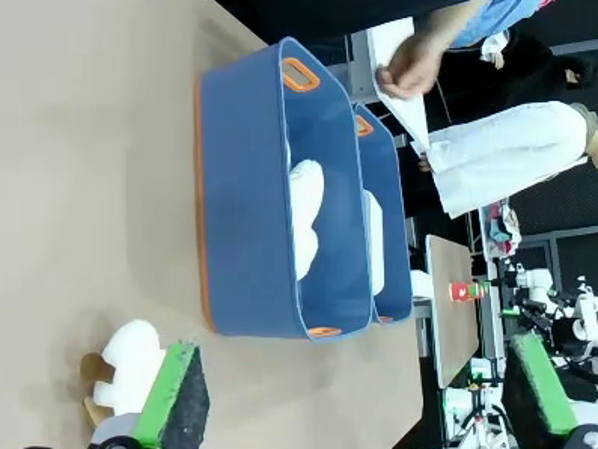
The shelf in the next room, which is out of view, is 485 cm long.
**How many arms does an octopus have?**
Eight arms

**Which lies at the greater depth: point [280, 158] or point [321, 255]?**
point [321, 255]

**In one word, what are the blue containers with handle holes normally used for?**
Storage

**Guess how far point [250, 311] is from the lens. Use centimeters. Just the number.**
45.8

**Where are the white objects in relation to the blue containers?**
The white objects are inside the blue containers.

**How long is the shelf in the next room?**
The shelf in the next room is 485 cm long.

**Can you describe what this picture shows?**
Two blue containers with orange trim stand on a light tabletop with white objects inside, while a gripper with green-edged fingers is in view near a small white toy, and people and robotic equipment are in the background.

